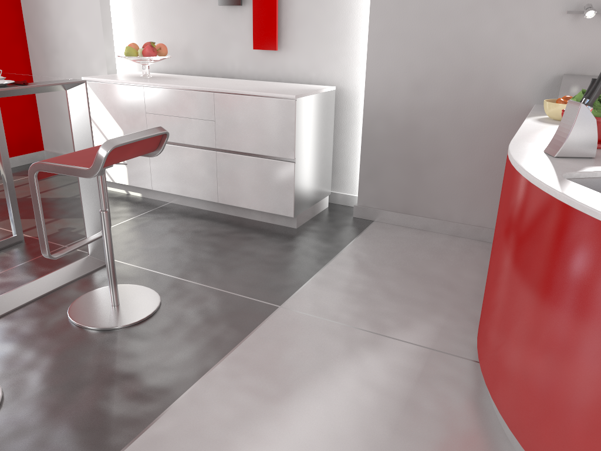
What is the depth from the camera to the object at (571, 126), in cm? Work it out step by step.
Edges: (570, 100), (570, 157)
True size across the line of sight ≈ 19.1 cm
Apparent size = 157 - 100 = 57 px
Focal length ≈ 520 px
Distance = focal length × true size / apparent size = 520 × 19.1 / 57 = 174.2 cm
